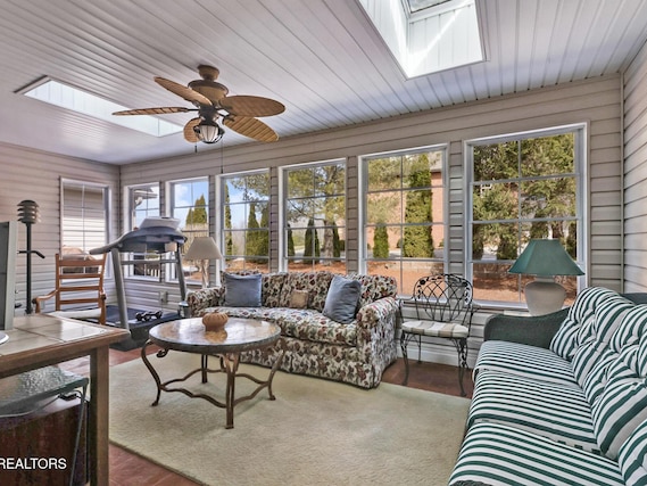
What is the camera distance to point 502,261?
11.9 ft

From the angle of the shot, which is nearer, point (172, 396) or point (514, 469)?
point (514, 469)

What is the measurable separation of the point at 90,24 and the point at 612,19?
3342mm

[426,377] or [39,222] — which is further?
[39,222]

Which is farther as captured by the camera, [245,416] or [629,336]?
[245,416]

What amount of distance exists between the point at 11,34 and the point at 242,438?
3.08 m

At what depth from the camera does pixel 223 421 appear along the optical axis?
252 centimetres

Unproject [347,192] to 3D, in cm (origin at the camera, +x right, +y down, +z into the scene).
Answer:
(29, -61, 440)

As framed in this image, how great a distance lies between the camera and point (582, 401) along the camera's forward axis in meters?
1.70

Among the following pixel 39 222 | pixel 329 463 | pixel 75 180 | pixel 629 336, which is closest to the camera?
pixel 629 336

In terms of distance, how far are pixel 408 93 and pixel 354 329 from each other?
227 centimetres

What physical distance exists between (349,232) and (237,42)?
241 centimetres

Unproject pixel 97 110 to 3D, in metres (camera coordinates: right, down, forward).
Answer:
(-2.51, -1.47, 4.07)

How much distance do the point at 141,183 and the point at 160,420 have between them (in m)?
4.72

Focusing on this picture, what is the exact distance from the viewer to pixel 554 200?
3397 millimetres

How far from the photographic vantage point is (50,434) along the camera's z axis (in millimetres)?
1677

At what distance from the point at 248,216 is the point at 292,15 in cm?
330

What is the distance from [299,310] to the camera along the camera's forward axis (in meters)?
4.00

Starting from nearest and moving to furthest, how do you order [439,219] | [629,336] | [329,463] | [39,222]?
[629,336], [329,463], [439,219], [39,222]

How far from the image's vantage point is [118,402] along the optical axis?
112 inches

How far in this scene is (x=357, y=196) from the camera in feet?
14.2

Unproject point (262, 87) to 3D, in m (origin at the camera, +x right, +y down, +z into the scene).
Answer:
(-0.55, -1.41, 3.30)

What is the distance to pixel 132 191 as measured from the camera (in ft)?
21.1
